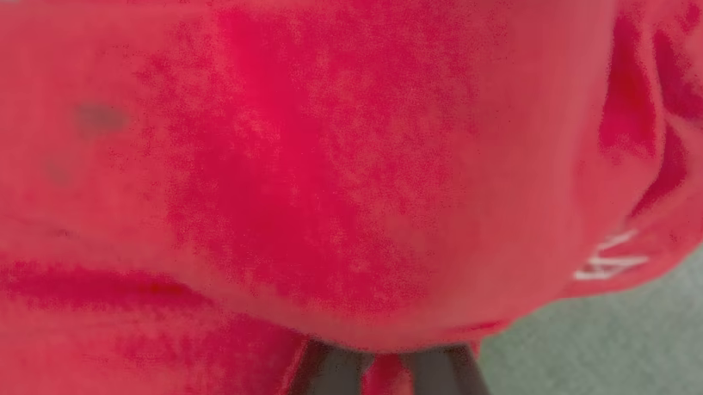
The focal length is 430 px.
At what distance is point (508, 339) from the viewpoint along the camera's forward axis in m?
0.111

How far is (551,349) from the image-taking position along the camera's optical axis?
4.50 inches

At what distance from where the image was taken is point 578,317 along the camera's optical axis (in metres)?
0.114

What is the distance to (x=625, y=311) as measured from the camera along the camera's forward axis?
11.7cm

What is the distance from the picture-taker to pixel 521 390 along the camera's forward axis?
0.377ft

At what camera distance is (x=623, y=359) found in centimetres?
12.0

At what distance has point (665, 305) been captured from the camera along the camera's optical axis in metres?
0.119

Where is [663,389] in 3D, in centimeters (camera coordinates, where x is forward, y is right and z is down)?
(12.6, 10.3, 6.3)

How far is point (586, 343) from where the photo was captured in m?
0.116

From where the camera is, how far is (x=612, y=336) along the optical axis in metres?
0.117
